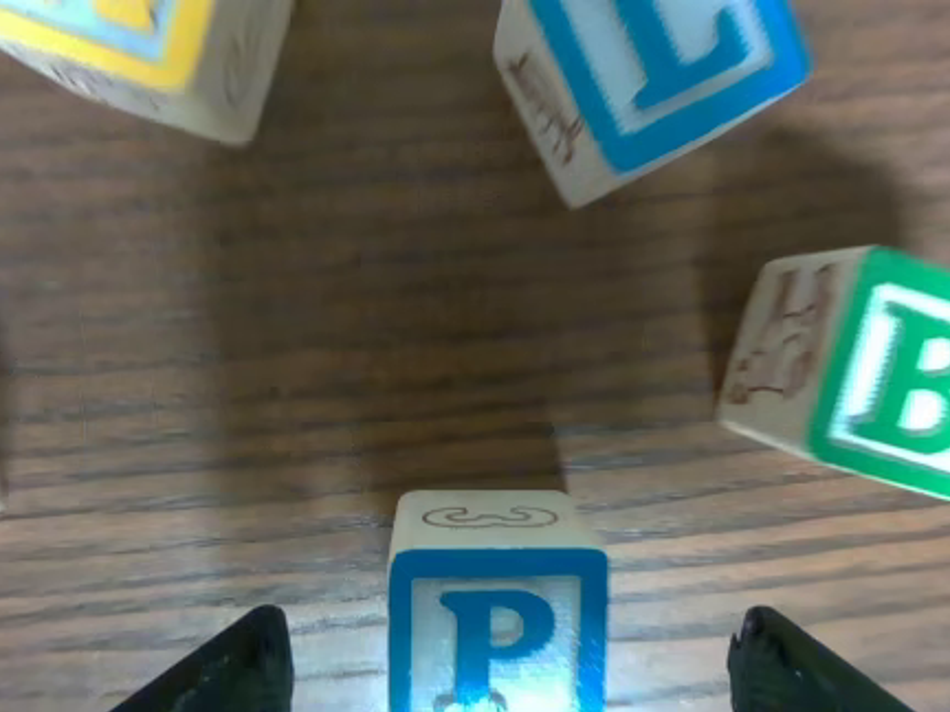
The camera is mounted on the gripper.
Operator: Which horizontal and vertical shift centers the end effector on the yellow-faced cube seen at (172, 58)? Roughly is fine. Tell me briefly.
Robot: The move is 39 mm left and 71 mm up.
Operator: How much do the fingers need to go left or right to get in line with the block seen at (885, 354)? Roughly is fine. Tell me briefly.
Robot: My estimate is 53 mm right.
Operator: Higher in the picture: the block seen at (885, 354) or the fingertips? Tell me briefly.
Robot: In the picture, the block seen at (885, 354) appears higher than the fingertips.
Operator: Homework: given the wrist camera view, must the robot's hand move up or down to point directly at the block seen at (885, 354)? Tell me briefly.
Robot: Up, in its own frame.
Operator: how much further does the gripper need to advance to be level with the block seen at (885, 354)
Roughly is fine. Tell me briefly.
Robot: About 20 mm along the axis.
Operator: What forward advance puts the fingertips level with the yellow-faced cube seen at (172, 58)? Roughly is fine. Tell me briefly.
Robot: Around 22 mm to go.
